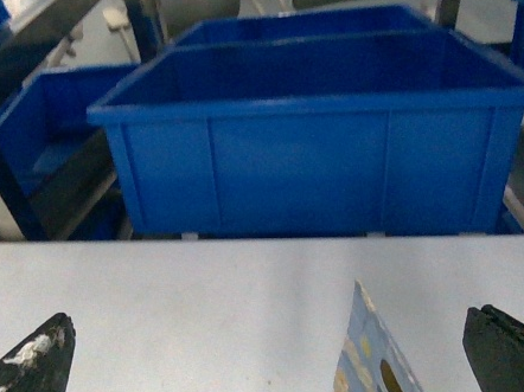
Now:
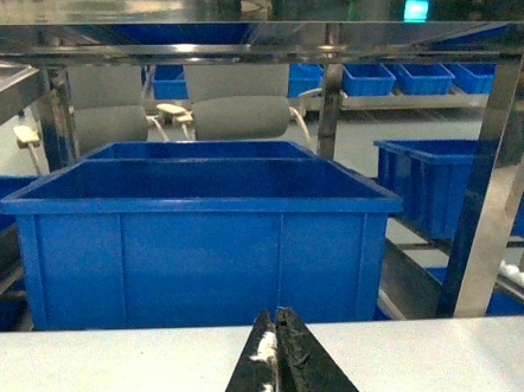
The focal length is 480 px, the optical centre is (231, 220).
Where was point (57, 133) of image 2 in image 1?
[143, 14]
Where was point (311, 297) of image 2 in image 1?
[421, 203]
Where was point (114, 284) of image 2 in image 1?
[206, 191]
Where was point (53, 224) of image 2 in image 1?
[141, 132]
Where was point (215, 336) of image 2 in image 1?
[310, 249]
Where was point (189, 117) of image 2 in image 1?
out of view
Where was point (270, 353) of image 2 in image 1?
on the gripper
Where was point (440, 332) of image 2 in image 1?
out of view
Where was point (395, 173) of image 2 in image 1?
out of view
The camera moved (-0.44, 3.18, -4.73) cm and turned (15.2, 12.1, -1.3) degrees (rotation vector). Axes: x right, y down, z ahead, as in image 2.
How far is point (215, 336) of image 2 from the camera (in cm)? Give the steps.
Same point in image 1: (310, 249)
Lens distortion: small
With the camera's turn undone = (310, 249) rotated by (-15.2, -12.1, 1.3) degrees = (207, 382)
Shift in y = 382 - 336 = 46 px
Pixels from centre = 382 - 220 = 162 px
Depth = (focal length * move down - pixels from centre * move ahead) / shift = (480 * 3.18 - 162 * (-4.73)) / 46 = (1526.4 - (-766.26)) / 46 = 2292.66 / 46 = 49.8 cm
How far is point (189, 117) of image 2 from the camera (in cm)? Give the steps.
Same point in image 1: out of view, so can't triangulate
Depth by eye: about 165.0 cm
